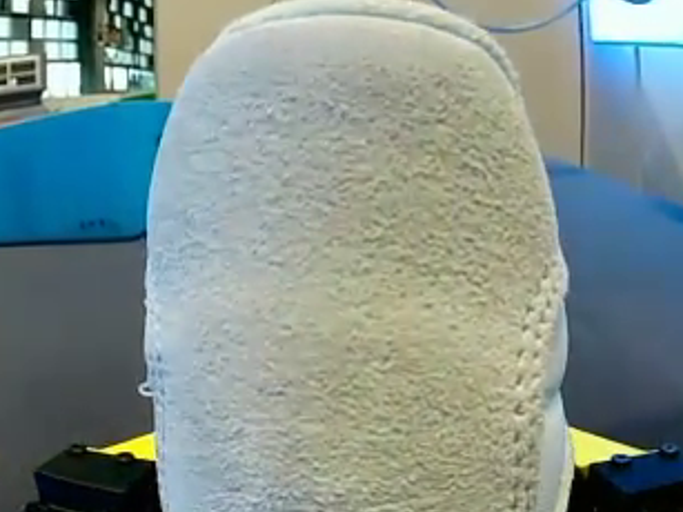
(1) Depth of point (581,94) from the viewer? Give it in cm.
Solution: 194.8cm
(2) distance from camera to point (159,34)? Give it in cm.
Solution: 244.9cm
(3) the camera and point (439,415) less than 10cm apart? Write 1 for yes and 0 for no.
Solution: 1
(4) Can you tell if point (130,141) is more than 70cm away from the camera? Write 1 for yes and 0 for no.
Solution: 0
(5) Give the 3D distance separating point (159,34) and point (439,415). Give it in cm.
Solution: 296.2cm
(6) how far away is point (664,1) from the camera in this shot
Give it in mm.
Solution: 1358mm
